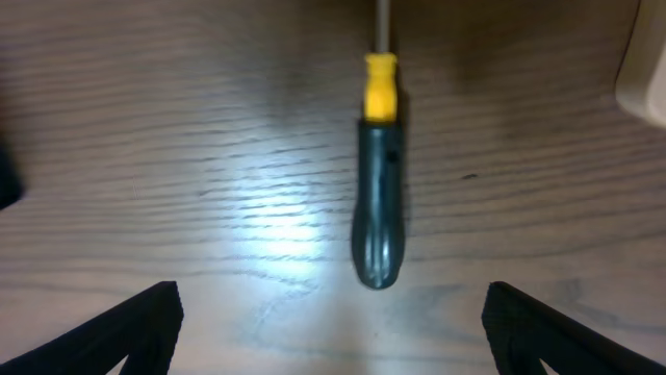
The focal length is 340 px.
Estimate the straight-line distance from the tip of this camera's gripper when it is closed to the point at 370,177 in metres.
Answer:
0.06

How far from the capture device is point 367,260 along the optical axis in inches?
5.78

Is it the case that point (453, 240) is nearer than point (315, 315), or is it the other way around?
point (453, 240)

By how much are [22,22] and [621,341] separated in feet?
1.03

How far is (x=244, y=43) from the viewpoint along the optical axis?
0.13m

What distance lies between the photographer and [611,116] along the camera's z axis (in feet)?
0.43

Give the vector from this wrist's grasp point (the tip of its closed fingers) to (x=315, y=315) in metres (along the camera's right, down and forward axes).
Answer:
(-0.008, 0.036, 0.090)

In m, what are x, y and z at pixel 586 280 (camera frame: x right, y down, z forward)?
(0.125, 0.046, 0.163)

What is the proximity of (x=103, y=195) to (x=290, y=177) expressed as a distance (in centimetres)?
9.3

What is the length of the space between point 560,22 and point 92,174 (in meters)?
0.20

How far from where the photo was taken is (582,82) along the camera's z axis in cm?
12.6

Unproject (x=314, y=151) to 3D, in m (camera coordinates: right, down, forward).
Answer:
(-0.007, -0.015, 0.145)

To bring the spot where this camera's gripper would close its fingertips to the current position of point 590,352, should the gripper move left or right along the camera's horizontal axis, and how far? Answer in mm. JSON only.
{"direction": "right", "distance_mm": 47}

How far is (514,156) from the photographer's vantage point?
0.14 m

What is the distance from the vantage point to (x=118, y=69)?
0.445ft

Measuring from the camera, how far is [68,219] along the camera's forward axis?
169 millimetres

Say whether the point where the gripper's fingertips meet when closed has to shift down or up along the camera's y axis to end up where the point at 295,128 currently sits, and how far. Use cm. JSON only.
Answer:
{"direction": "up", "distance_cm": 5.9}

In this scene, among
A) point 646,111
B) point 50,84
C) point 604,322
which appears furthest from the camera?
point 604,322

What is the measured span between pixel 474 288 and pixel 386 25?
0.13 meters

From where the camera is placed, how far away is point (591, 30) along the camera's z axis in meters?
0.12

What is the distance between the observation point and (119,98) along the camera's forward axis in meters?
0.14

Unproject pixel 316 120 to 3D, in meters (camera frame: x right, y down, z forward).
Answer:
(-0.005, -0.027, 0.139)

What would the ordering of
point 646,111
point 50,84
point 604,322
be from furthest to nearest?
point 604,322 > point 50,84 > point 646,111

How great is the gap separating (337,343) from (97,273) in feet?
0.46

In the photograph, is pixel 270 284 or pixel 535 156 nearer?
pixel 535 156

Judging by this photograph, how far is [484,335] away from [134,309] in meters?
0.18

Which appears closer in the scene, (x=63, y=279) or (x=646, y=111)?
(x=646, y=111)
